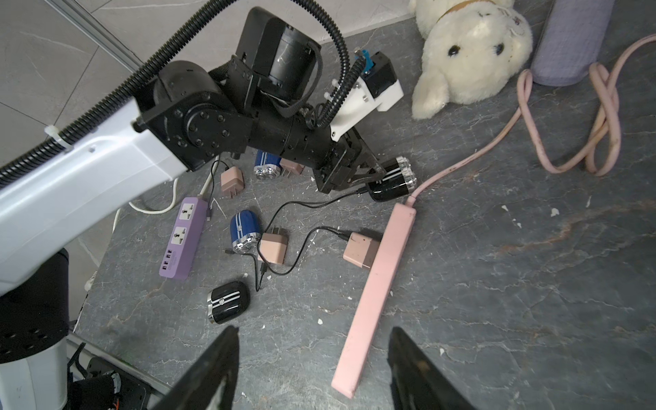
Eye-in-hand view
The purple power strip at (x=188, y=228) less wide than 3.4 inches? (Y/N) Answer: Y
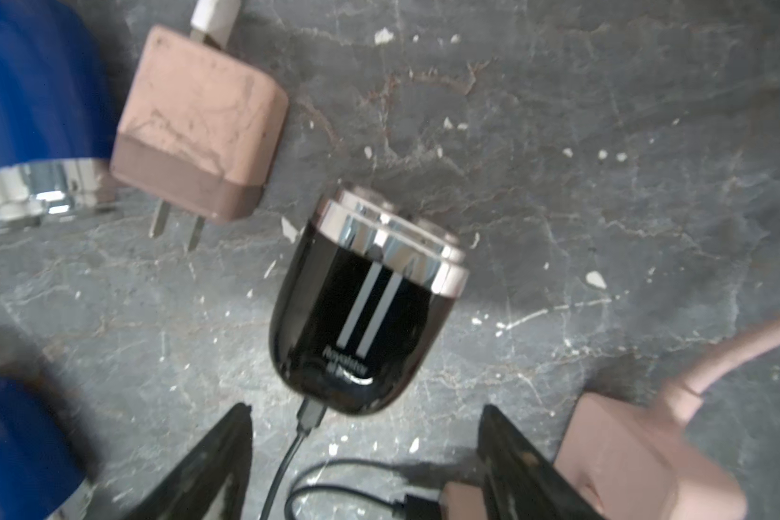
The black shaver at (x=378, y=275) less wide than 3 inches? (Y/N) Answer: Y
